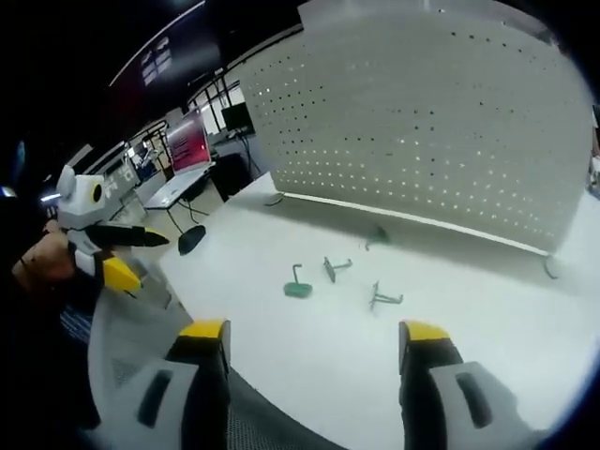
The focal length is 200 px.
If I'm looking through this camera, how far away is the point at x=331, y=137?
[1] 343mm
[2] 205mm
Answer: 1
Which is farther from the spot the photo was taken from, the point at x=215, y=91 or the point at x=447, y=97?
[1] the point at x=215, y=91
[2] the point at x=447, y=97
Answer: 1
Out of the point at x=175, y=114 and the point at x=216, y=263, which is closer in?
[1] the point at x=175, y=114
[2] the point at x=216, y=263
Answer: 2
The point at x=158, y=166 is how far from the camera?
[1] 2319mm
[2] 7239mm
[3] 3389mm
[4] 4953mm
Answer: 3
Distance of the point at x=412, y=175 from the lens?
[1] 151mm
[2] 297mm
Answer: 2
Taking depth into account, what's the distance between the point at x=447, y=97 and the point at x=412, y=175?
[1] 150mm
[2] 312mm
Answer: 1
